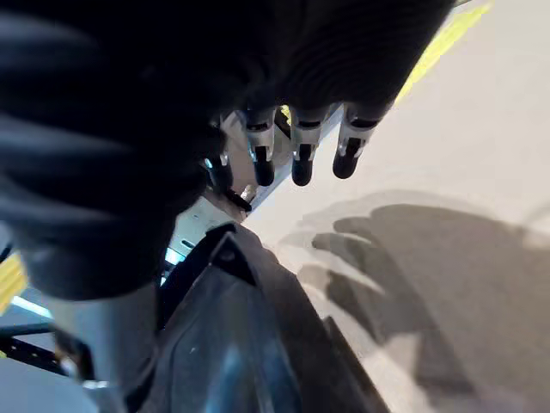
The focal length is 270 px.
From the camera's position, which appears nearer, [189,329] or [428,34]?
[428,34]

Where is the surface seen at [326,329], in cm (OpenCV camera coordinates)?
(3.1, 5.2, 12.9)

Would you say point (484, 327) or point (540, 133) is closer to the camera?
point (484, 327)

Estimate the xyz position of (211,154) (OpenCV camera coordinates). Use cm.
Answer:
(-1.5, -1.9, 7.9)

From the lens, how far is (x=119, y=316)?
7.7 cm

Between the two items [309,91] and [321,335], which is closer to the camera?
[309,91]

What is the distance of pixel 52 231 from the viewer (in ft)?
0.196

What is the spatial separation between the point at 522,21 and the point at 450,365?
0.200 metres

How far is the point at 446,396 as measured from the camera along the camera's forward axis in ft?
0.262

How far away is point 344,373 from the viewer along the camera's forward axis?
11.3 centimetres

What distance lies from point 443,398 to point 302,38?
110 millimetres

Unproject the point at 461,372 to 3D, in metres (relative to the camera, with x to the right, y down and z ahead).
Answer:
(0.060, 0.046, 0.081)

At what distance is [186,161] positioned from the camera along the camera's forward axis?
69mm

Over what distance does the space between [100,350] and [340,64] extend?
0.357 ft

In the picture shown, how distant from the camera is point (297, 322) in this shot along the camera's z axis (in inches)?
5.13

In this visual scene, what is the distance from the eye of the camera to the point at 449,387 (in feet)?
0.266

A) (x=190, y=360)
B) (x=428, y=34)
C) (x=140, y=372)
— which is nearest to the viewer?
(x=428, y=34)

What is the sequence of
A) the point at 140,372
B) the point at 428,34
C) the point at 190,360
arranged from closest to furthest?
1. the point at 428,34
2. the point at 140,372
3. the point at 190,360

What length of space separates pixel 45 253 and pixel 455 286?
0.125 m

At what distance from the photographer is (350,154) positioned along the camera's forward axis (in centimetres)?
15.2

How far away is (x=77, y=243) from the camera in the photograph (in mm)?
63

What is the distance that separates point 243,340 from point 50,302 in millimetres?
68
